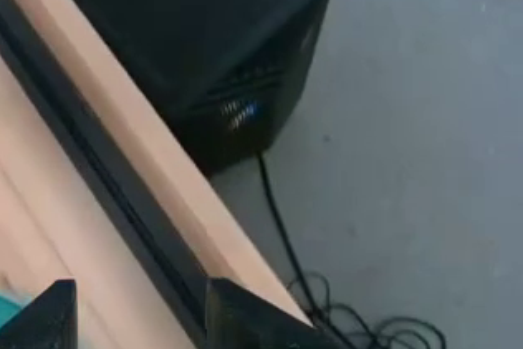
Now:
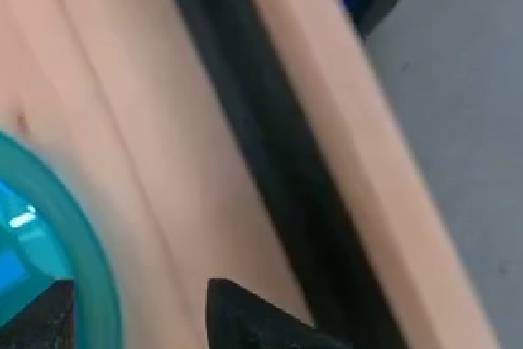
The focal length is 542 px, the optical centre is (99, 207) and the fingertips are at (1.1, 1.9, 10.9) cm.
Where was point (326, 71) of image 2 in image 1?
[203, 221]
